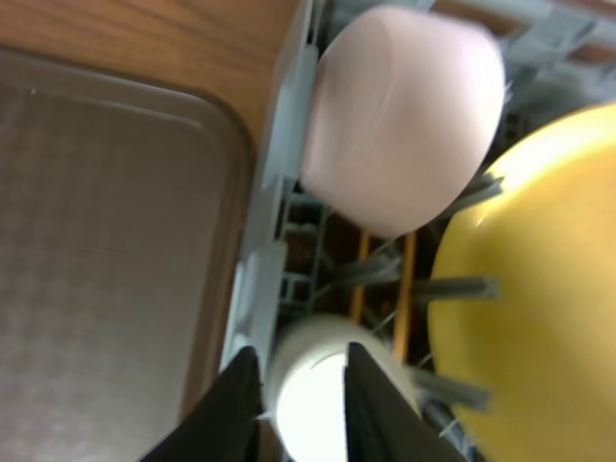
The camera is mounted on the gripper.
distance left right from fingers to the yellow plate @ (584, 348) (mm)? A rough figure will do. Reply in plain English. Looks like 140 mm right.
tcp to the yellow plate along the approach axis, how far
(Unit: mm) A rough figure will do. Reply in plain English. Looks like 87 mm.
